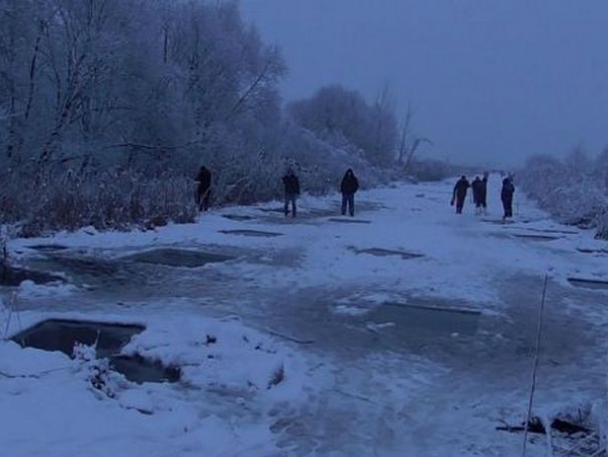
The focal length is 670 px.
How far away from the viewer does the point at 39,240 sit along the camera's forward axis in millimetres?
13447

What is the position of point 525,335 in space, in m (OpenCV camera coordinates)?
(2.56, 1.24, 7.93)

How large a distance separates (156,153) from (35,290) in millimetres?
19185

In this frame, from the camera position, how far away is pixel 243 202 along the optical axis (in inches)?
1100

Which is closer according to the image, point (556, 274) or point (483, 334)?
point (483, 334)

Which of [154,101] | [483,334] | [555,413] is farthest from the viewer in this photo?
[154,101]

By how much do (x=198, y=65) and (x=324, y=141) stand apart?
27.9 m

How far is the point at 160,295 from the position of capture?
8898 mm

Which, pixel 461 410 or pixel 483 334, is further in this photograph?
pixel 483 334

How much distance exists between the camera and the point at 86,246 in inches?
523

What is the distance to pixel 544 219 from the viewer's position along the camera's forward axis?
95.0 ft

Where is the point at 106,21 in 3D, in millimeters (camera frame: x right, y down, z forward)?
(-6700, -7011, 22591)

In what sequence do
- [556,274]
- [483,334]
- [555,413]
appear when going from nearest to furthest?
[555,413], [483,334], [556,274]

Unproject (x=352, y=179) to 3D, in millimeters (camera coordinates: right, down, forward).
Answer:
(1765, -1772, 24685)

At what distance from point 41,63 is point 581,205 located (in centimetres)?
1978

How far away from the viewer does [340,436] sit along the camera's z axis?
4602mm

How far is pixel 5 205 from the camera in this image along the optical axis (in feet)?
48.7

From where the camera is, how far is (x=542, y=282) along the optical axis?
1150 cm

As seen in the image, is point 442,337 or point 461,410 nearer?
point 461,410

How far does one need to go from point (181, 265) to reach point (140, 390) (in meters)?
6.76

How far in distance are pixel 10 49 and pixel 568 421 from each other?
1938 centimetres

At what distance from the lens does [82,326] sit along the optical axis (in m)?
6.94

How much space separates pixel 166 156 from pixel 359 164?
3581 cm
